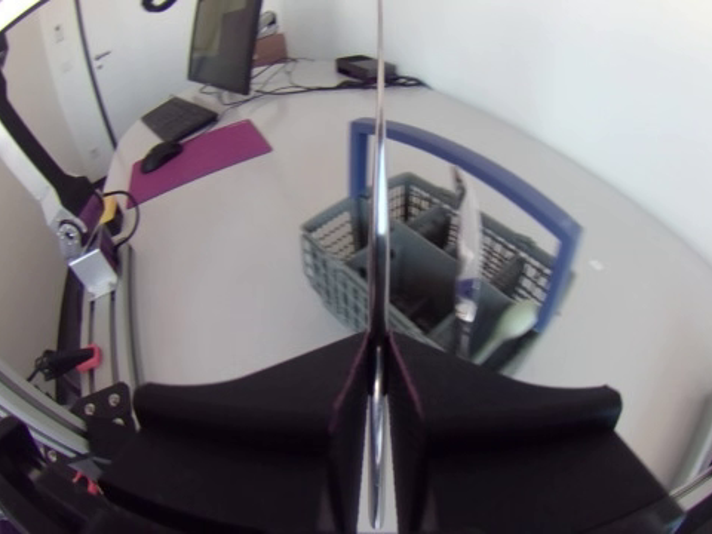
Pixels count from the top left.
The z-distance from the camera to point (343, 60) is 106.0 cm.
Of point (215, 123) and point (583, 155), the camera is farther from point (215, 123).
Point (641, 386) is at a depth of 27.5 cm.
